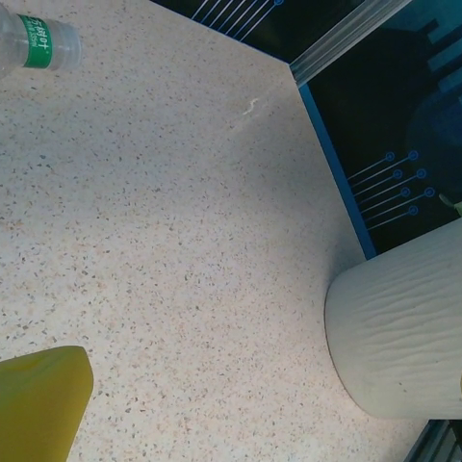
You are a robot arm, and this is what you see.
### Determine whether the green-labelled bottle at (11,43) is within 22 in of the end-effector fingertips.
yes

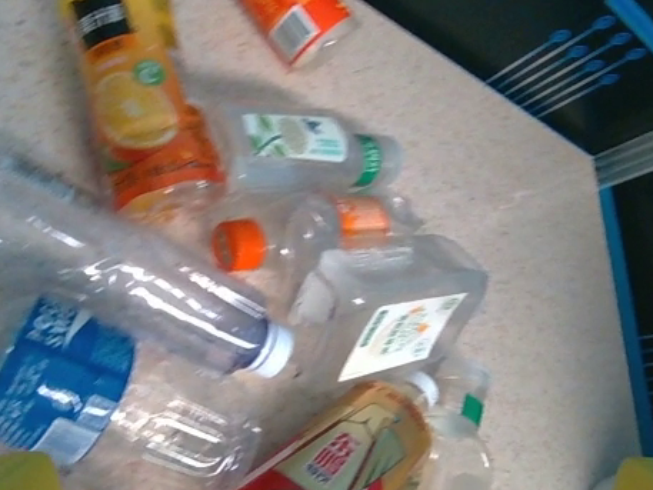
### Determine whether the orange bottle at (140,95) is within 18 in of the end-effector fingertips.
yes

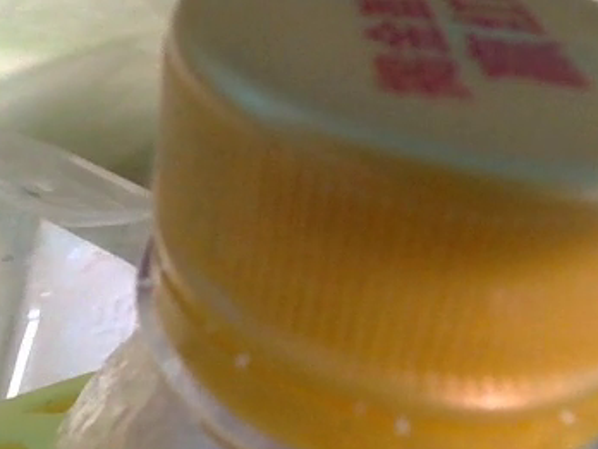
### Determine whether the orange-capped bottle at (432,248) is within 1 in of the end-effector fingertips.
no

